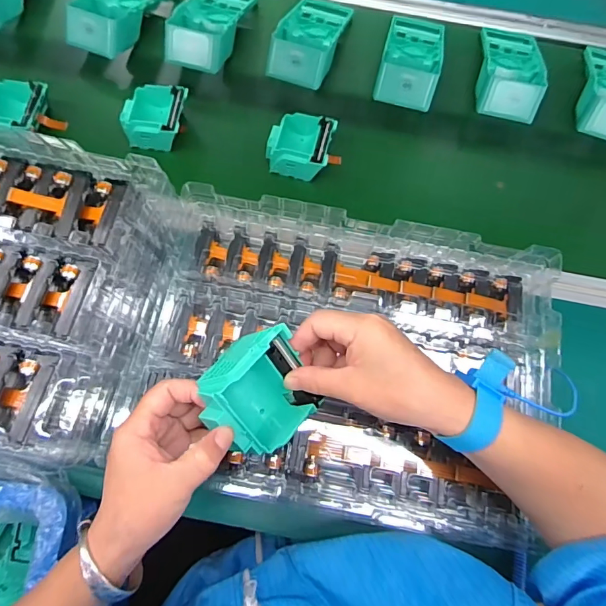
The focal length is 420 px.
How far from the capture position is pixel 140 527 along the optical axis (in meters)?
0.263

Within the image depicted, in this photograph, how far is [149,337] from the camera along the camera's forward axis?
1.300ft

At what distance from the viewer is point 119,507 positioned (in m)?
0.269

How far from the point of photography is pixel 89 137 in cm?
56.0

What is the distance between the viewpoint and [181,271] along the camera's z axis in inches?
16.42

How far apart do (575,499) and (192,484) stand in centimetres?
25.4

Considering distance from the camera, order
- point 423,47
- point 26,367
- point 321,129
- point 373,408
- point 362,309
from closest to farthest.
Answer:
1. point 373,408
2. point 26,367
3. point 362,309
4. point 321,129
5. point 423,47

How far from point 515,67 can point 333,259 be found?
1.487 ft

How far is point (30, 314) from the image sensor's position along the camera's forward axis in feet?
1.146

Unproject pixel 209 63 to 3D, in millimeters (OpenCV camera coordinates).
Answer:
(-126, -325, 572)

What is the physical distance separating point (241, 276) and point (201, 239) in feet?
0.195

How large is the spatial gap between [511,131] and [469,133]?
57 mm

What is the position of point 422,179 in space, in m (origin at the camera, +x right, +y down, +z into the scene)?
(0.187, -0.195, 0.665)

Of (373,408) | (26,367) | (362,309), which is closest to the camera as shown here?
(373,408)

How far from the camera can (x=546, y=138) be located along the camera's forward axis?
59.5 centimetres

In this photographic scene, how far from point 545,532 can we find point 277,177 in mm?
465

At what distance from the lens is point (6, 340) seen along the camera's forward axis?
33.8cm

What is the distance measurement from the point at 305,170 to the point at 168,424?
1.167ft

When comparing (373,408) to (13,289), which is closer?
(373,408)

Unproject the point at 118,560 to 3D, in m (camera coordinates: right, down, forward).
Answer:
(-0.117, 0.163, 0.268)

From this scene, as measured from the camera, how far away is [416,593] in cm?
27.5

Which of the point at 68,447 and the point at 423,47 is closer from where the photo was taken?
the point at 68,447

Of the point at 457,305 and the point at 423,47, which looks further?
the point at 423,47
